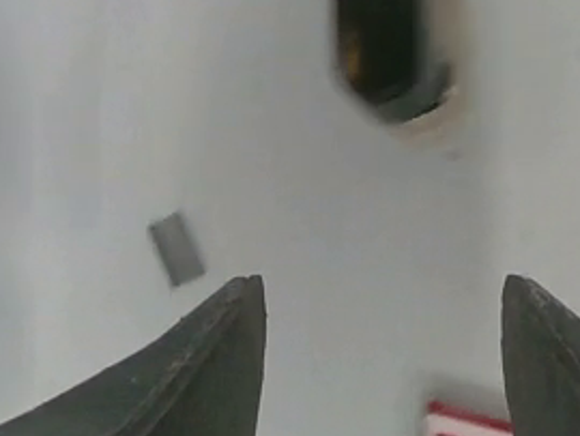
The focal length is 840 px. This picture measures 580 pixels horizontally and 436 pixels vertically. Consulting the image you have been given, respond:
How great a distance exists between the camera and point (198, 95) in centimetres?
32.8

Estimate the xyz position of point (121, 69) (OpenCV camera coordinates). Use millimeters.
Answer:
(-65, -59, 339)

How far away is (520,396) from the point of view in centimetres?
12.7

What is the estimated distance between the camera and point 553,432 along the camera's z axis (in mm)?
101

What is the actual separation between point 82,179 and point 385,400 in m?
0.149

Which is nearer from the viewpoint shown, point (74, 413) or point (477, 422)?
point (74, 413)

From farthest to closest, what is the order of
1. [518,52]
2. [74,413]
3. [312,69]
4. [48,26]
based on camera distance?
[48,26], [312,69], [518,52], [74,413]

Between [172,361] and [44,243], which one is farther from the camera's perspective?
[44,243]

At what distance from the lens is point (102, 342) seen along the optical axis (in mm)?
349

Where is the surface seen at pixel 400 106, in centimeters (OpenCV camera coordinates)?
(3.4, -3.4, 25.3)

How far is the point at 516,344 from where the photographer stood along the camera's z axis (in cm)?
12.9

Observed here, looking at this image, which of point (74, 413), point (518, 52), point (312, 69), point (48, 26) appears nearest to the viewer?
point (74, 413)

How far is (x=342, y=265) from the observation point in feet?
1.015

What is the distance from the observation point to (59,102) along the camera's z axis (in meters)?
0.351

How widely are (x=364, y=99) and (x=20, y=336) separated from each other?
19.7 cm

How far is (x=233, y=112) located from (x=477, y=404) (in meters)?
0.141

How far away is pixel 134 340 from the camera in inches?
13.52

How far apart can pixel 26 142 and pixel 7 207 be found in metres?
0.028

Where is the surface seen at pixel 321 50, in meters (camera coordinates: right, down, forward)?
(0.012, -0.061, 0.308)

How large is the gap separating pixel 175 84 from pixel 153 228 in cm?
5.7

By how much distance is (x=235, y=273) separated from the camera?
1.068 ft

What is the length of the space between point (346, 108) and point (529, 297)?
0.189 m
